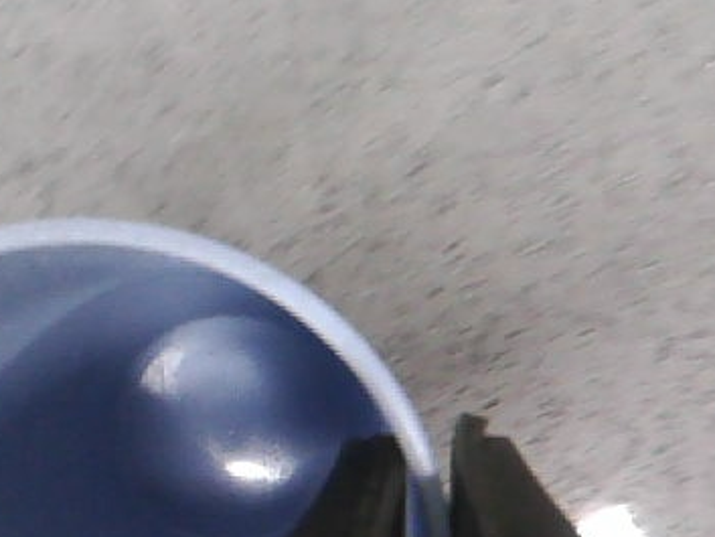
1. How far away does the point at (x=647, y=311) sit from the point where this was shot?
Around 26.7cm.
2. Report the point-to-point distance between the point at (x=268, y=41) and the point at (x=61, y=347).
Around 13.1cm.
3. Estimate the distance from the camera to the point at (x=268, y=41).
Around 27.6cm.
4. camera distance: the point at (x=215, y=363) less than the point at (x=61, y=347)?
No.
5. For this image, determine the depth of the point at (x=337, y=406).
Around 20.6cm.
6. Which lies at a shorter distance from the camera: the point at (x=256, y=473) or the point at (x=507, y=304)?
The point at (x=256, y=473).
